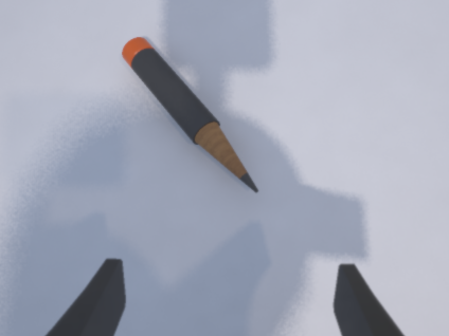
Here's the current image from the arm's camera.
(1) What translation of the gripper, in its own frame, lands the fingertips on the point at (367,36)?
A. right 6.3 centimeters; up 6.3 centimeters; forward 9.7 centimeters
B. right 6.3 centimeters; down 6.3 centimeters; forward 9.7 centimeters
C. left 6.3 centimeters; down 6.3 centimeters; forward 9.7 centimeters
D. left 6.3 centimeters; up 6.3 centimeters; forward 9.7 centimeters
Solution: A.
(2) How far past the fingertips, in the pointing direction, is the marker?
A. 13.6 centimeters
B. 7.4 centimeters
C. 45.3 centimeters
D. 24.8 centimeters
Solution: B.
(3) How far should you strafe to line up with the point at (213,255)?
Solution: Left 0.8 centimeters
